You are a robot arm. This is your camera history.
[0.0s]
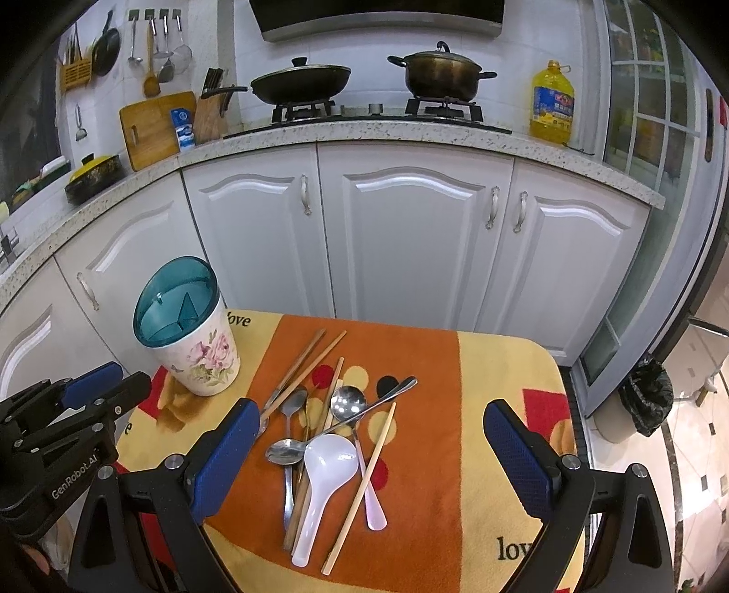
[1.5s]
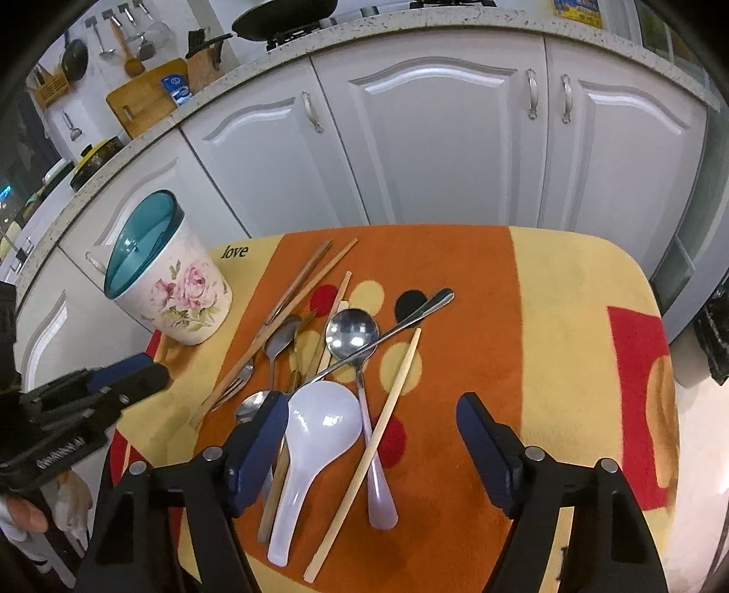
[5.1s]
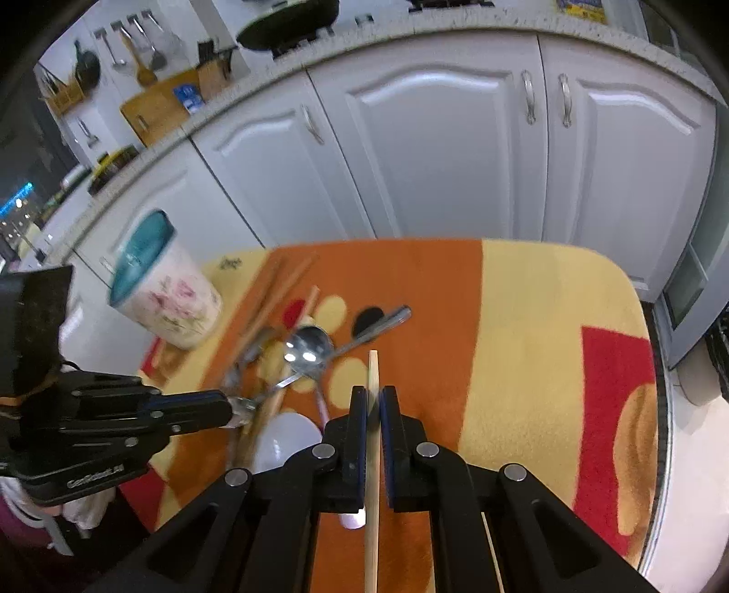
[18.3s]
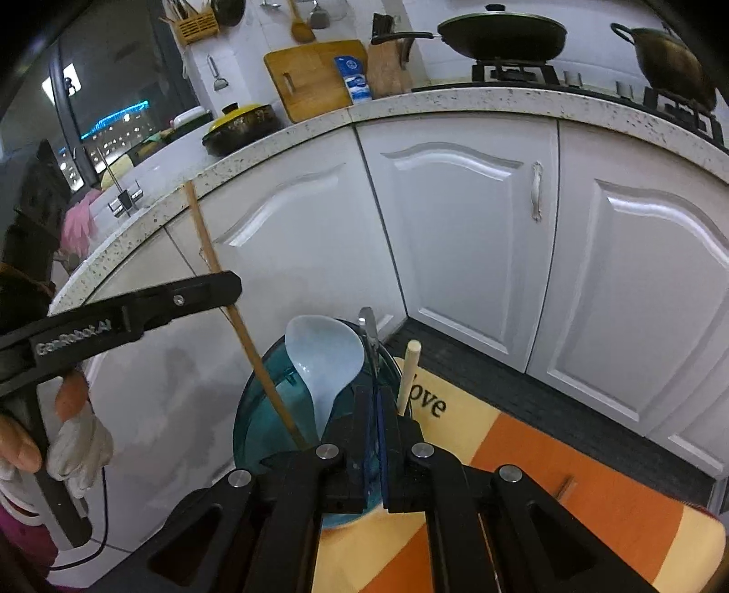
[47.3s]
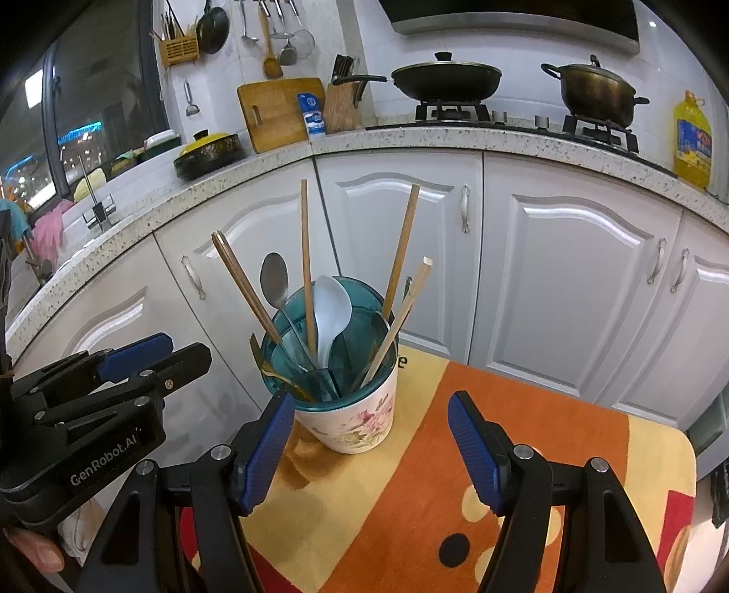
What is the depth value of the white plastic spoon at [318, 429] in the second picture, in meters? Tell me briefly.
Roughly 0.177m.
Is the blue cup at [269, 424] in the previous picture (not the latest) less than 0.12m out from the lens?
Nope.
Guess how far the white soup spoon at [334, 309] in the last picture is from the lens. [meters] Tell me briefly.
0.251m from the camera.
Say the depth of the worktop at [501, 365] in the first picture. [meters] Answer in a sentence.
I'd say 0.342m.
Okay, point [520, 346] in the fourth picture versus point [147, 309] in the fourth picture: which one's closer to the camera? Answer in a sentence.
Point [147, 309] in the fourth picture is closer.
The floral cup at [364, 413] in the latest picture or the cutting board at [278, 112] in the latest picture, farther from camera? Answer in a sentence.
That would be the cutting board.
